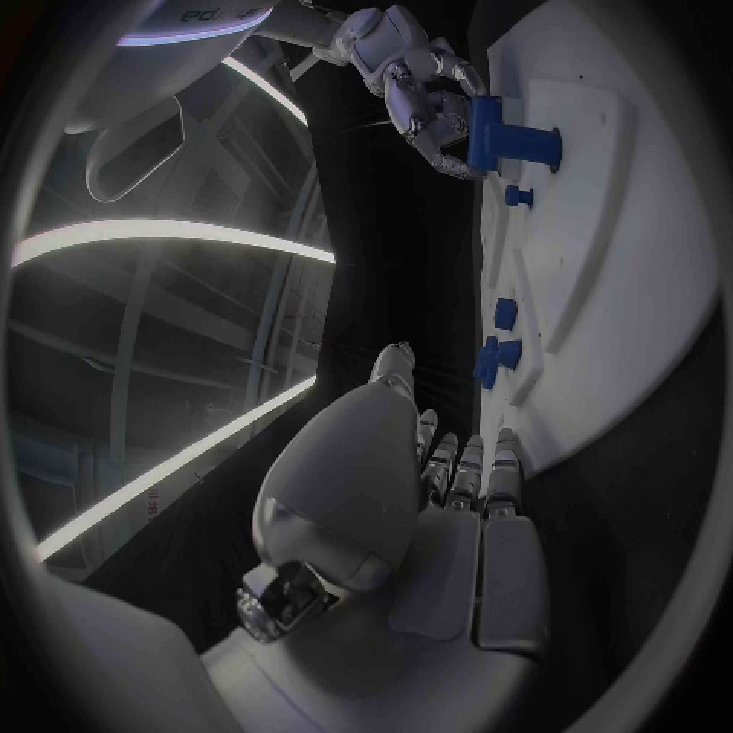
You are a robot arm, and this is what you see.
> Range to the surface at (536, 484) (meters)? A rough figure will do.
Roughly 0.09 meters.
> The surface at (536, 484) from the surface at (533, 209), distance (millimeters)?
Approximately 139 millimeters.
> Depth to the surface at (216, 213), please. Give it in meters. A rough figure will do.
That's 1.69 meters.
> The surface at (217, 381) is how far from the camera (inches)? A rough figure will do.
Roughly 78 inches from the viewpoint.
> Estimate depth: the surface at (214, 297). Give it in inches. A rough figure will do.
It's roughly 68 inches from the lens.
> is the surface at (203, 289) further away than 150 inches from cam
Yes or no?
no
